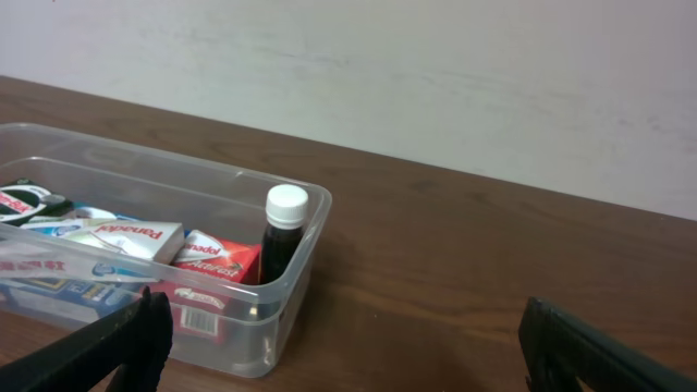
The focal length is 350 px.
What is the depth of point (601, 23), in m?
0.47
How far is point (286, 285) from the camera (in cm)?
21.6
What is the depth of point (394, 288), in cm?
35.1
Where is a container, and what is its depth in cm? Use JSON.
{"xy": [150, 184], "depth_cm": 34.1}
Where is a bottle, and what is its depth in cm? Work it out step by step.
Location: (286, 199)
Opposite edges: (265, 232), (301, 237)
Apparent size = √((301 − 265)² + (237 − 232)²) = 36 px
Physical size ≈ 2.6 cm
Depth = focal length × physical size / apparent size = 350 × 2.6 / 36 = 25.3 cm
